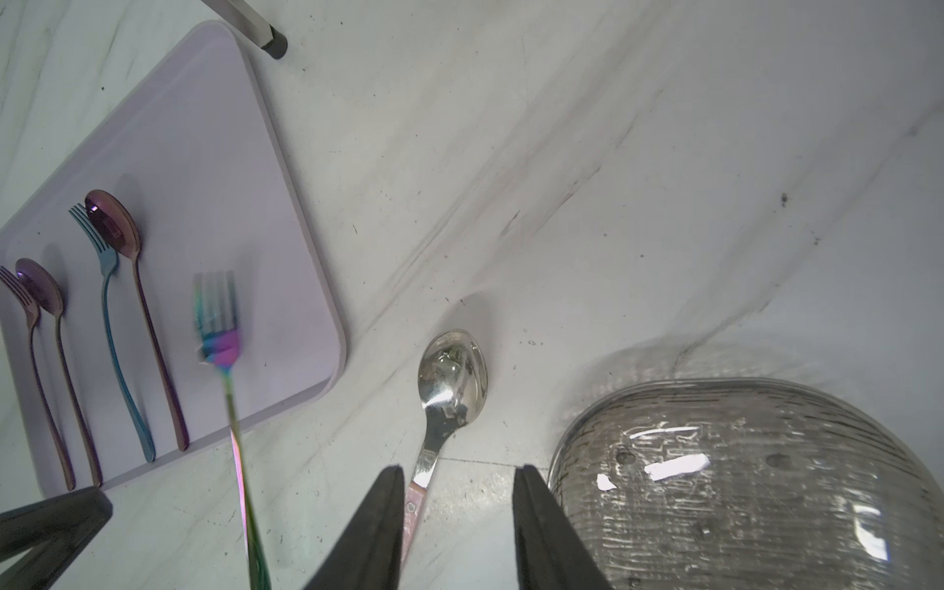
In the camera's view, which direction should the gripper travel to reach the iridescent fork at pixel (214, 287), left or right?

Left.

Of the two upright gridlines in a rule-of-thirds overlay, which one, right or left, is closer to the tray at pixel (182, 152)?

Left.

